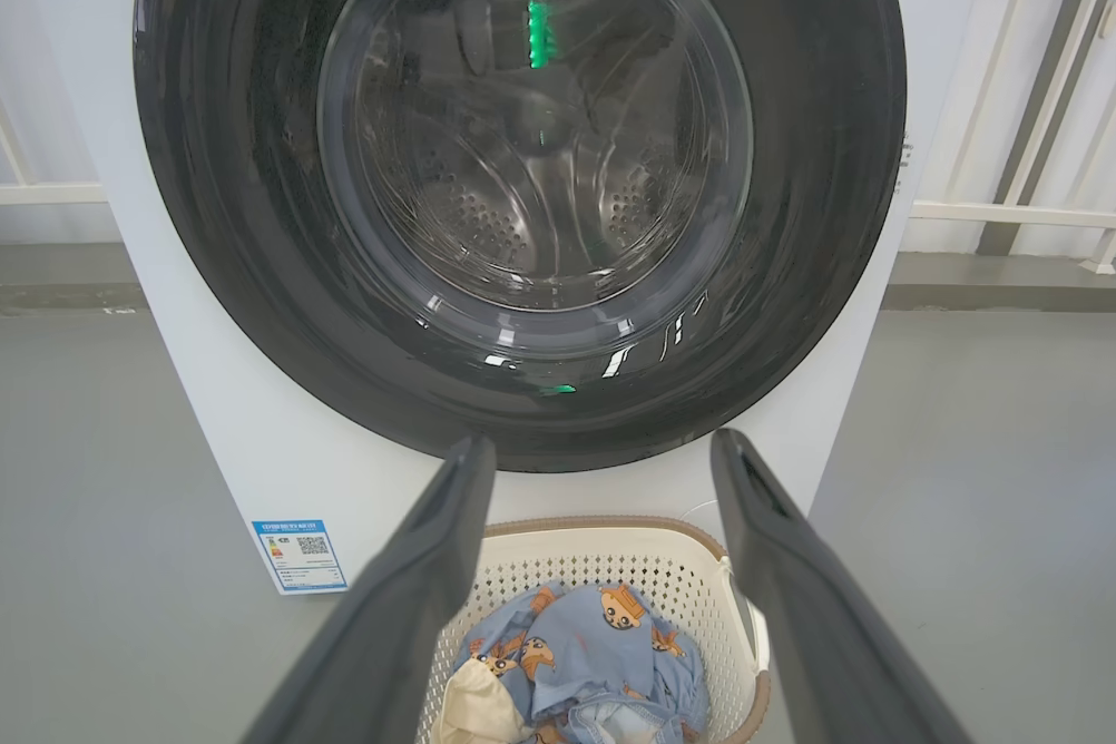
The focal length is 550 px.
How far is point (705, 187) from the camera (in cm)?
42.2
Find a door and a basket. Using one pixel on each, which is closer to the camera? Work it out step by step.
Door: at (529, 195), depth: about 43.9 cm
Basket: at (619, 552), depth: about 55.2 cm
Comparison: 43.9 < 55.2
Closer: door
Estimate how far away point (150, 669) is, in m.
0.51
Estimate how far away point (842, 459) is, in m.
0.85
